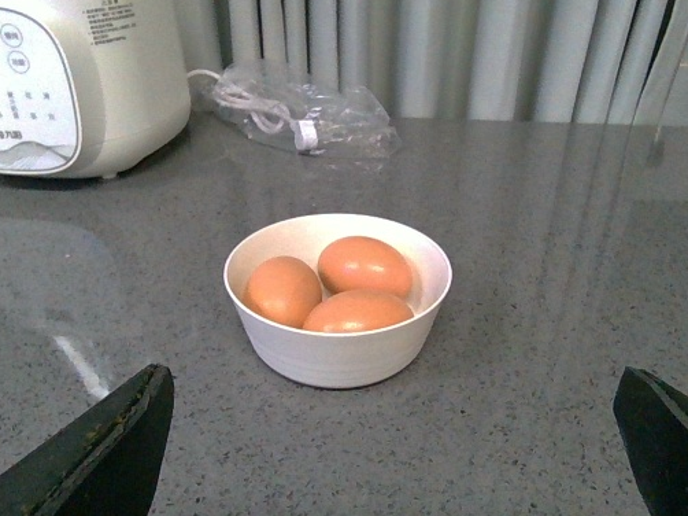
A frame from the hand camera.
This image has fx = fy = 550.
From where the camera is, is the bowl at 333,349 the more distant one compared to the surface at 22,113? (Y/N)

N.

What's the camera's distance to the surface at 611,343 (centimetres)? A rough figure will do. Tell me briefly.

The depth at the surface at 611,343 is 31 centimetres.

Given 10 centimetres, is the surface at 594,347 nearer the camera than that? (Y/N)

N.

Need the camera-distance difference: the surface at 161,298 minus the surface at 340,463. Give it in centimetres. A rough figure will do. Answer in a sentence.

The surface at 161,298 sits deeper in the scene than the surface at 340,463, by 11 centimetres.

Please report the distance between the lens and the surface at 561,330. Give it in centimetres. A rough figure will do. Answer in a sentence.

The range from the camera to the surface at 561,330 is 32 centimetres.

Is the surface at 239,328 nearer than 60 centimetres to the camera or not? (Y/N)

Y.

